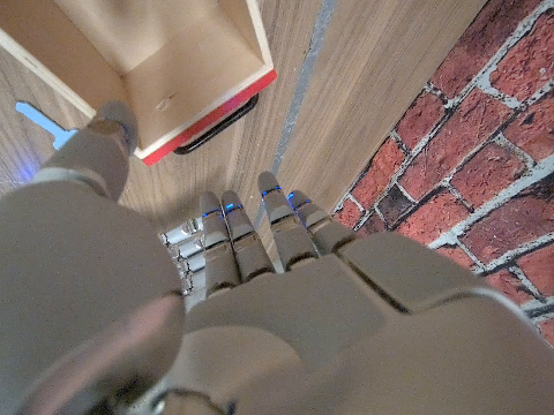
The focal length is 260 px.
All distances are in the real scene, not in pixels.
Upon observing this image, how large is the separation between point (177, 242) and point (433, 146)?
455 mm

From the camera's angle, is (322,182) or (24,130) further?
(322,182)

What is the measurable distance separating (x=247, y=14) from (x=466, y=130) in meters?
0.426

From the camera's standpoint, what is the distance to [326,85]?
0.355m

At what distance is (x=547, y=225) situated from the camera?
407 mm

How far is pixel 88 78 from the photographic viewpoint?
0.151m

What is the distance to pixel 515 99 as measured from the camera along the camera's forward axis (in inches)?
15.62

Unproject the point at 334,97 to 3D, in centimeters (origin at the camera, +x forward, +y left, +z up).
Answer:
(38.1, -7.7, 14.2)

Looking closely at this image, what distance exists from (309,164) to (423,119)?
0.204 meters

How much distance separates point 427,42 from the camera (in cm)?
39.3

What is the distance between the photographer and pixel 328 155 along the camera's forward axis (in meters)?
0.496

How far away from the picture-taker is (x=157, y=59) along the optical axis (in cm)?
21.0

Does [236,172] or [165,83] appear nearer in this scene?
[165,83]

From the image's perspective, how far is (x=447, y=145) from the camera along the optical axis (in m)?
0.475

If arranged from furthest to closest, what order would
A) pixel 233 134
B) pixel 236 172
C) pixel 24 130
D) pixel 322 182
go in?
pixel 322 182 > pixel 236 172 > pixel 233 134 > pixel 24 130

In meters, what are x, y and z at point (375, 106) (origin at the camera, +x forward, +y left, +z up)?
(0.453, -0.157, 0.151)

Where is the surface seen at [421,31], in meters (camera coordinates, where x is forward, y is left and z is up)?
(0.370, -0.184, 0.210)

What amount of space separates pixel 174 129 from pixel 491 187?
0.480m

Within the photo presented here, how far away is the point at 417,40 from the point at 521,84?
0.471 feet

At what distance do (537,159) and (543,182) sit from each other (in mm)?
30

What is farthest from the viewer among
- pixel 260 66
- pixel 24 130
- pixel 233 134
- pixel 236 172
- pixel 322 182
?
pixel 322 182

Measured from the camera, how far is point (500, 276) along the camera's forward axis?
1.543 ft
